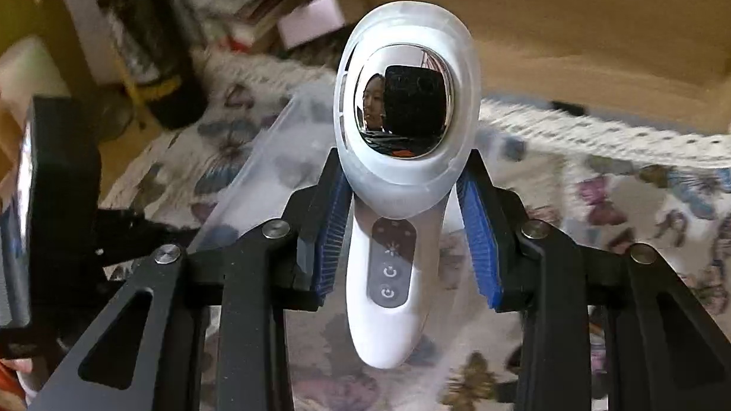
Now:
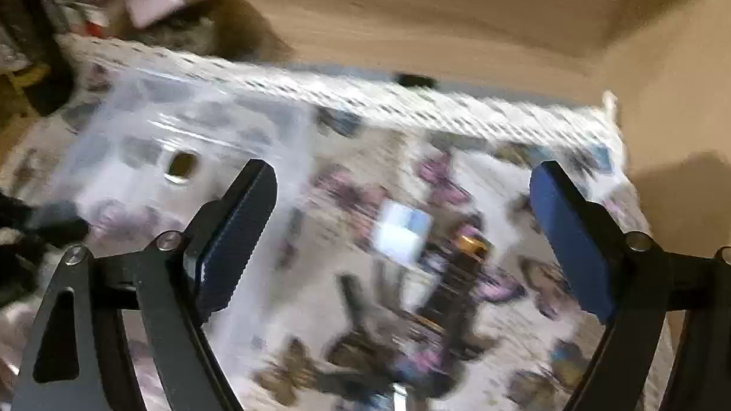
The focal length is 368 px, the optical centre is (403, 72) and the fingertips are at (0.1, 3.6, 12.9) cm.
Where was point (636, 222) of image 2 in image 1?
out of view
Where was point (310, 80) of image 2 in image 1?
[477, 106]
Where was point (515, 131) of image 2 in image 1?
[655, 155]
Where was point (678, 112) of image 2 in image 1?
out of view
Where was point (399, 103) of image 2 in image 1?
[556, 128]
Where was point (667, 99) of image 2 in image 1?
out of view
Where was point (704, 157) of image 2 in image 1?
out of view
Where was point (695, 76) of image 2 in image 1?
out of view
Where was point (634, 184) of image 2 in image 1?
out of view
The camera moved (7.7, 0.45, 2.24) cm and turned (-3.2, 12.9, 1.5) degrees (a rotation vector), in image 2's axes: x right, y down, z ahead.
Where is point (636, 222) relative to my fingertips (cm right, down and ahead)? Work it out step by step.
Match in image 1: out of view, so can't triangulate
Depth by eye ≈ 22.3 cm
Right of the camera ≈ 17.9 cm
Down from the camera ≈ 11.5 cm
From the fingertips = (right, down, depth) − fingertips = (17.9, 11.5, 22.3) − (0.1, 3.6, 12.9) = (17.8, 7.9, 9.4) cm
Between the fingers? no
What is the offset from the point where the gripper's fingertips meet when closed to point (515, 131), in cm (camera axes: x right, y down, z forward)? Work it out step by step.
Match in image 1: (655, 155)
Lens distortion: too large to triangulate
Depth by eye ≈ 32.2 cm
Right of the camera ≈ 10.3 cm
Down from the camera ≈ 5.4 cm
From the fingertips = (right, down, depth) − fingertips = (10.3, 5.4, 32.2) − (0.1, 3.6, 12.9) = (10.2, 1.8, 19.3) cm
Between the fingers? no
